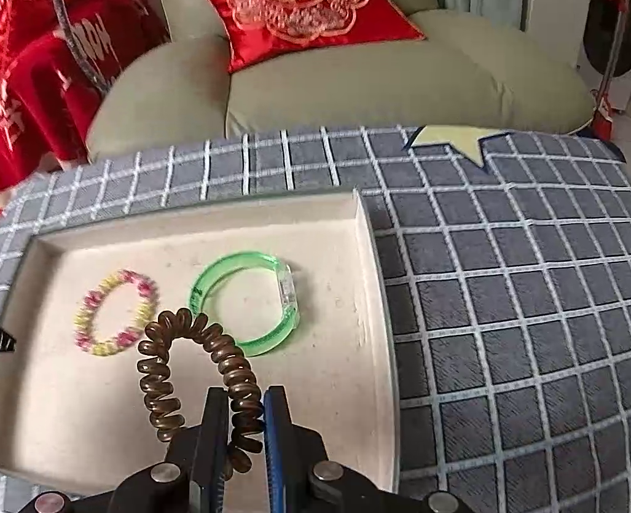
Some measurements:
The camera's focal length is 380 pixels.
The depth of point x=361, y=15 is 0.681 m.
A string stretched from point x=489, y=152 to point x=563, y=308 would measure 0.171 m.
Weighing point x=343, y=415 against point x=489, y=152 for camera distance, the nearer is point x=343, y=415.
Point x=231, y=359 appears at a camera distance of 0.123 m.
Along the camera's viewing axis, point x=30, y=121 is 0.629 m out.
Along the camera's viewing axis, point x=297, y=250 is 0.279 m out.
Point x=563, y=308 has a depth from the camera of 0.244 m.
